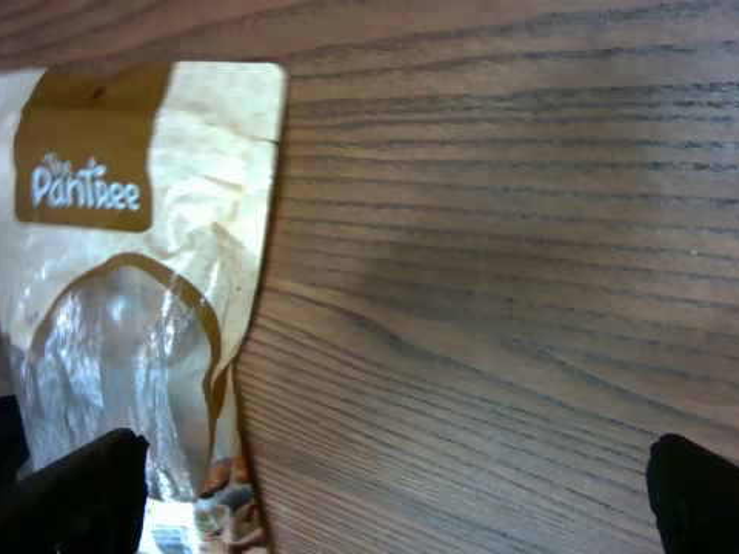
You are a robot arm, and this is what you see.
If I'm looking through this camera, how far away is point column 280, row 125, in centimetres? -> 18
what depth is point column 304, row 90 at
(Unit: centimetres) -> 18
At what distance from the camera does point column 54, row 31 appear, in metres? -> 0.22
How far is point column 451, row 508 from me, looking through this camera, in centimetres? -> 19
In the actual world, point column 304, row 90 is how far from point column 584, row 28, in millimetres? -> 94
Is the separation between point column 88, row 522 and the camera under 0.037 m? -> No
